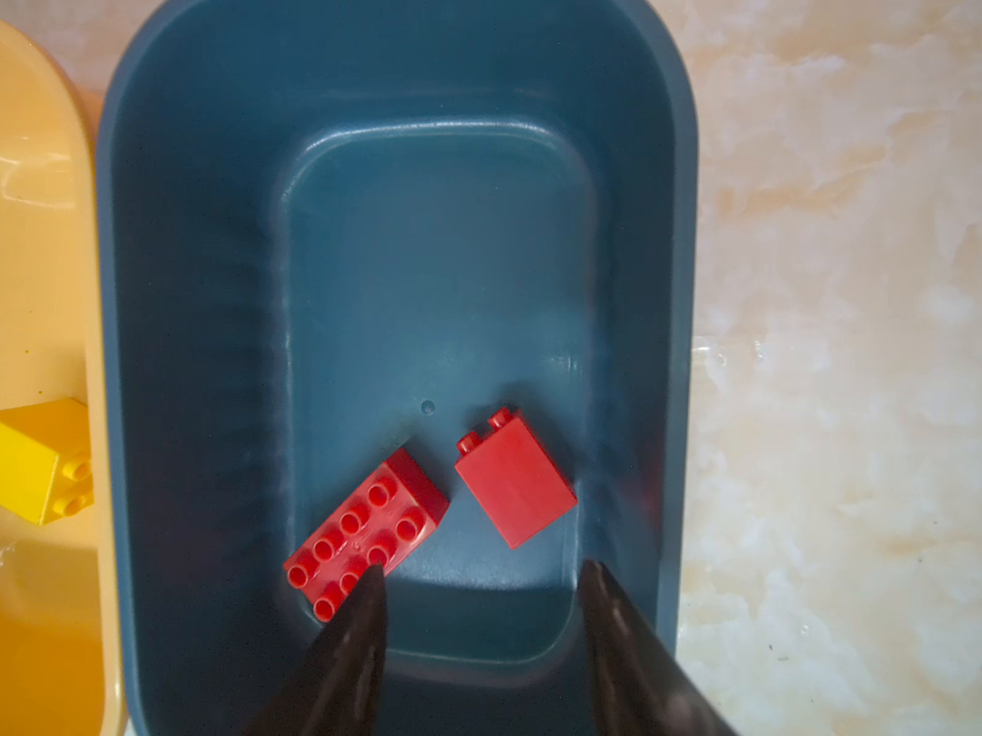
For the red lego near <393, 512> to have a larger x coordinate than the yellow lego near <29, 468>, which way must the x-axis increase across the image: left or right?
A) left B) right
Answer: B
If the picture were gradually cropped from its left side, which of the yellow lego near <29, 468> or the red lego near <393, 512> would survive longer?
A) the yellow lego B) the red lego
Answer: B
